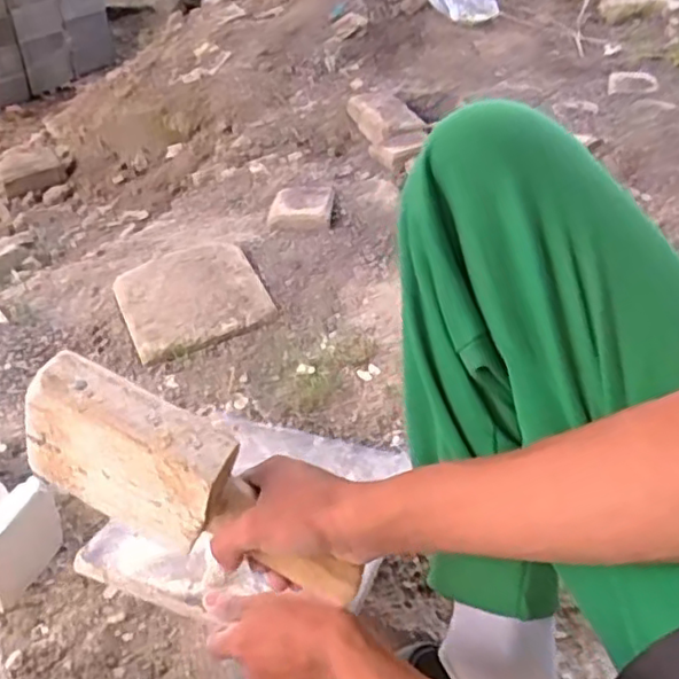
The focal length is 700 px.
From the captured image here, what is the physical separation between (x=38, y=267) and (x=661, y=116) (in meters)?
1.284

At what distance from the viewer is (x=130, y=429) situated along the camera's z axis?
446mm

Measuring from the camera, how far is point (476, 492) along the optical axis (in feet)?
1.323

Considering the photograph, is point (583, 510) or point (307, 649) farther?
point (307, 649)

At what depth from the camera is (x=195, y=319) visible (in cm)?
94.6

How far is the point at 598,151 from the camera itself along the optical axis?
1.342 meters

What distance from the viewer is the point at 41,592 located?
2.286ft

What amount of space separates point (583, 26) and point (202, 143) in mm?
1082

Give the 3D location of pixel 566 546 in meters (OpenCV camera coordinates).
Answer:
(0.120, 0.110, 0.384)

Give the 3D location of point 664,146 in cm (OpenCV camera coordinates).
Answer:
(58.8, -35.2, 130.6)

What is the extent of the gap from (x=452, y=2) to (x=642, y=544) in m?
1.932

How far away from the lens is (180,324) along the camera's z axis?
93.7 centimetres

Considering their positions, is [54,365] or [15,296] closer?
[54,365]

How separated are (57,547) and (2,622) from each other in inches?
3.44

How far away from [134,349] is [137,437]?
0.520 metres

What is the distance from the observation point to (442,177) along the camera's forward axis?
1.494 ft

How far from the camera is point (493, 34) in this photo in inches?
75.50

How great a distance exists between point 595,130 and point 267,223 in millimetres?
704

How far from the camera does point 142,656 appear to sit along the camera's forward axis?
64.8cm

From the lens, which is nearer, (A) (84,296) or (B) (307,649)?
(B) (307,649)

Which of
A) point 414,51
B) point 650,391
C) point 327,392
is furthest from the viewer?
point 414,51

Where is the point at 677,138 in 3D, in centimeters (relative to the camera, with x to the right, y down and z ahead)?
(61.4, -36.9, 131.6)

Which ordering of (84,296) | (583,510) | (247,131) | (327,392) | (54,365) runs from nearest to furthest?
(583,510), (54,365), (327,392), (84,296), (247,131)
